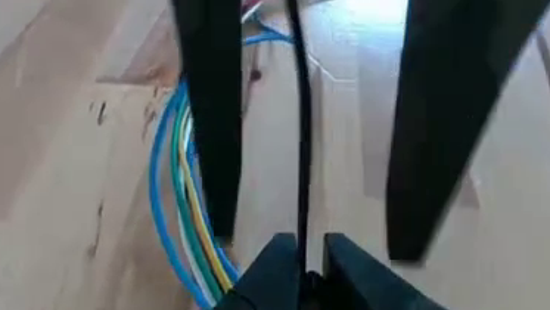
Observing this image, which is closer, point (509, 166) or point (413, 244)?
point (413, 244)

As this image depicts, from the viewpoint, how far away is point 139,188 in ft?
0.62

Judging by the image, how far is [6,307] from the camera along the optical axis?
0.15m

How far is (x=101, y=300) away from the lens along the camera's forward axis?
0.16 meters

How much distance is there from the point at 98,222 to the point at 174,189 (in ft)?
0.10

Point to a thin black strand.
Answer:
(303, 127)

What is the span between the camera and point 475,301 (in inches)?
6.14

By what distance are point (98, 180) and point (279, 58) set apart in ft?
0.37

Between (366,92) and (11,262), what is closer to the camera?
(11,262)

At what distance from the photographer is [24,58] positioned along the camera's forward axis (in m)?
0.25

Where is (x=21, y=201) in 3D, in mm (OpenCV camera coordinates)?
(-100, 18, 184)

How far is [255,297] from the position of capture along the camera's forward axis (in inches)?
2.81

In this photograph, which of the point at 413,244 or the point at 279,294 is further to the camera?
the point at 413,244

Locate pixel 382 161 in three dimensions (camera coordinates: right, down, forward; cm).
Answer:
(4.5, 0.3, 20.1)

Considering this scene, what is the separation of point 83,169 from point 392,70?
155 mm

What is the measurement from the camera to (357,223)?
0.587 ft

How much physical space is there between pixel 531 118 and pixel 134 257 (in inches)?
7.04

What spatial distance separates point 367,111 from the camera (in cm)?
22.2
